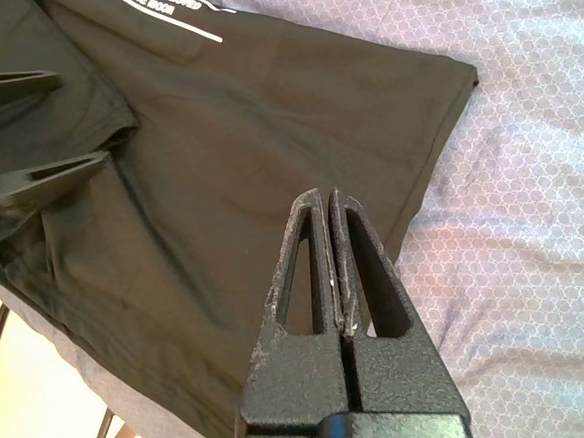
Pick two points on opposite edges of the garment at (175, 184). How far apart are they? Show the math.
Physical size ≈ 31.0 cm
Opposite edges: (124, 380), (222, 8)
Apparent size = √((222 − 124)² + (380 − 8)²) = 385 px
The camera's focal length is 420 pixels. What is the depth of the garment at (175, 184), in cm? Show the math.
Distance from the camera = focal length × physical size ÷ apparent size = 420 × 31.0 ÷ 385 = 33.8 cm
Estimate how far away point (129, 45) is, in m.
0.370
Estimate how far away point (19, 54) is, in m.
0.379
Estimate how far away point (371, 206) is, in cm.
27.5
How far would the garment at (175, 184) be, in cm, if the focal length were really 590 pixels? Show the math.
Distance from the camera = focal length × physical size ÷ apparent size = 590 × 31.0 ÷ 385 = 47.5 cm
